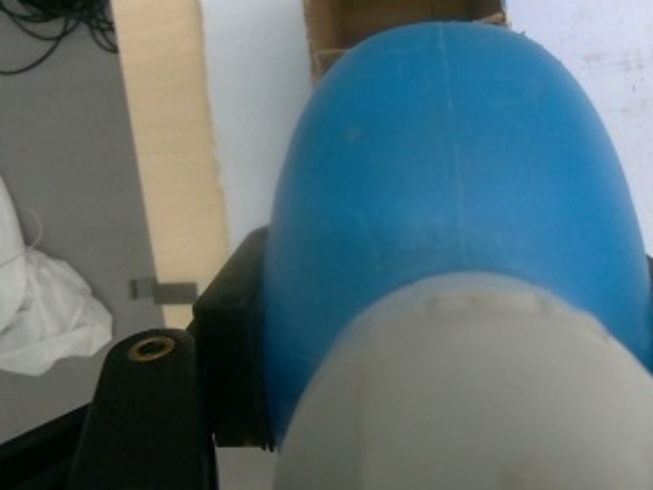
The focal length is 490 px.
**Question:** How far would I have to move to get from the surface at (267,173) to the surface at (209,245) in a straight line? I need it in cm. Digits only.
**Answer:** 9.2

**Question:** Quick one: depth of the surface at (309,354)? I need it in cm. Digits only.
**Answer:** 8.4

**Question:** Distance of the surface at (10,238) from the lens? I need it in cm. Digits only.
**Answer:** 124.3

